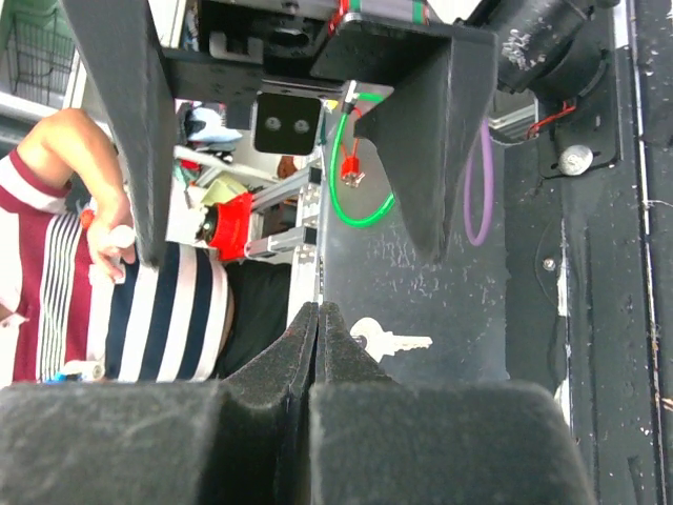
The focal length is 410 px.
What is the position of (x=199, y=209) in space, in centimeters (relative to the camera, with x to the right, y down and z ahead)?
(-32.9, -10.5, 96.7)

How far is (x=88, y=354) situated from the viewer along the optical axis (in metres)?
0.80

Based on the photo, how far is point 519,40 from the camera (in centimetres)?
31.2

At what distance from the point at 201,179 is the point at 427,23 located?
2077 mm

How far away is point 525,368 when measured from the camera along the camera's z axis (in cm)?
40.0

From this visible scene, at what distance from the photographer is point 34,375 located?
762 mm

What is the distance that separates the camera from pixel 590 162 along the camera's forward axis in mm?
377

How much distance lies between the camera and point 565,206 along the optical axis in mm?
393

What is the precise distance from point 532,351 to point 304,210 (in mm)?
520

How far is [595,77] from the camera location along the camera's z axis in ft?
1.24

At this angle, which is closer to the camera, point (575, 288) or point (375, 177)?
point (575, 288)

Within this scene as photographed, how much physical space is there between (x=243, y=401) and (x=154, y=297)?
3.054 ft

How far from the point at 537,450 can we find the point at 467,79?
0.14 meters

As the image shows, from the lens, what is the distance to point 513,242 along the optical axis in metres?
0.43

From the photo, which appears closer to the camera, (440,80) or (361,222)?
(440,80)

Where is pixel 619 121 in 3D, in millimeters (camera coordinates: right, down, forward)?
(249, -118, 363)

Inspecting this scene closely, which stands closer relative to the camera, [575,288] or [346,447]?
[346,447]
